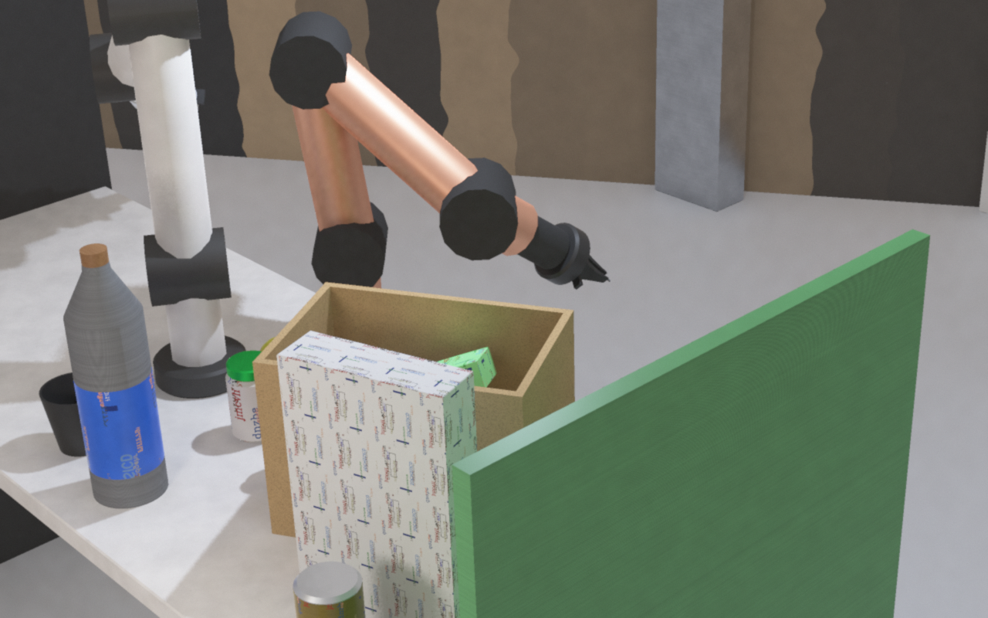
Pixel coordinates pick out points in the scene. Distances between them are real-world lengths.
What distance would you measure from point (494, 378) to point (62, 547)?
52.60 inches

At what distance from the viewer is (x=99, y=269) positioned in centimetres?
178.4

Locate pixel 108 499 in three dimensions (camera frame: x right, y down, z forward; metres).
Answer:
(-0.447, 0.220, 1.886)

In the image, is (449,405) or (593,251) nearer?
(449,405)

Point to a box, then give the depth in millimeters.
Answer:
[377, 468], 1576 millimeters

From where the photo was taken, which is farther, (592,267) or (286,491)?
(592,267)

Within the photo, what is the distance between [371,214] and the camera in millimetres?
2124

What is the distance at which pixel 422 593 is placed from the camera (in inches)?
63.66

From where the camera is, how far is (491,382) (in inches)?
74.13

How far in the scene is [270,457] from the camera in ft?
5.853

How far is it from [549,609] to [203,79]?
343.5 cm

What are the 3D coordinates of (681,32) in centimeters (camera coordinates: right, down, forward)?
(46.3, -68.3, 403.0)

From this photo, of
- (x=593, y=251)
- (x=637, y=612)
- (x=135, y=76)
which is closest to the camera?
(x=637, y=612)

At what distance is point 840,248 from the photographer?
392.8cm

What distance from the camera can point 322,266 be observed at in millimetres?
2104

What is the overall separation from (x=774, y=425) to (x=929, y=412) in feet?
6.161

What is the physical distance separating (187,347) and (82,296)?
1.075 feet

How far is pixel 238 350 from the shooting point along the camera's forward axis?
2.154 m
